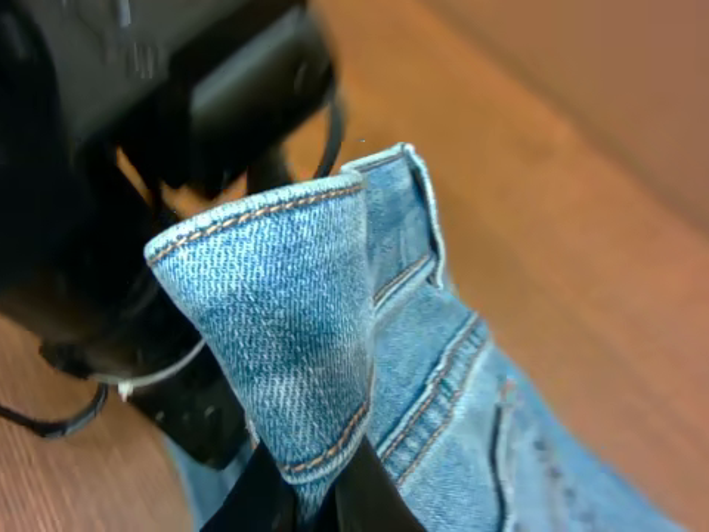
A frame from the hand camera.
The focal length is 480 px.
**Question:** How far is the spot at (210, 113) from where the picture was taken, in centimeters?
**Answer:** 12.5 cm

**Question:** Along the viewing direction, how far away is the spot at (587, 209), in centimeters?
**Answer:** 42.1 cm

**Question:** what depth is the spot at (68, 486) at
Report lengths in centimeters.
**Answer:** 25.0 cm

**Question:** does the camera sit more than 4 cm from the jeans near (287, 333)
Yes or no?
**Answer:** Yes

**Question:** From where this photo was taken, how far away is the spot at (634, 129), in centimeters?
**Answer:** 43.4 cm

